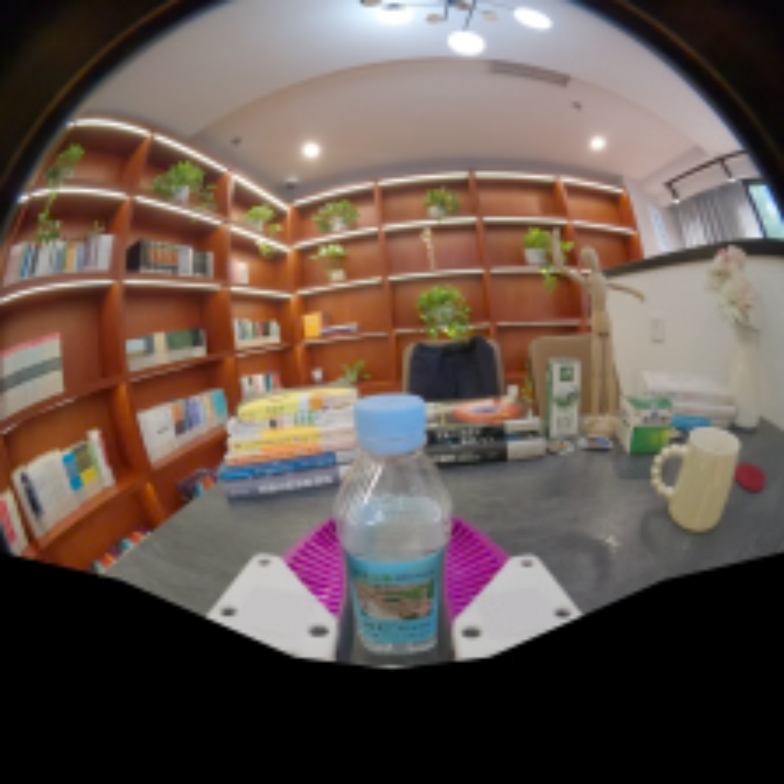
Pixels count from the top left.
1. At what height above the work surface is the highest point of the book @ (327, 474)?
0.019 m
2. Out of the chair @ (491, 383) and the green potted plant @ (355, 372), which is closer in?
the chair
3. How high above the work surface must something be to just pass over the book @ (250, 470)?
0.038 m
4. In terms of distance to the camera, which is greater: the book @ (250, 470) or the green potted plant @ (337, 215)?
the green potted plant
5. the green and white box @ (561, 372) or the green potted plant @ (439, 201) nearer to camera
the green and white box
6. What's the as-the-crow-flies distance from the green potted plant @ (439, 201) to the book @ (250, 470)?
2.398 m
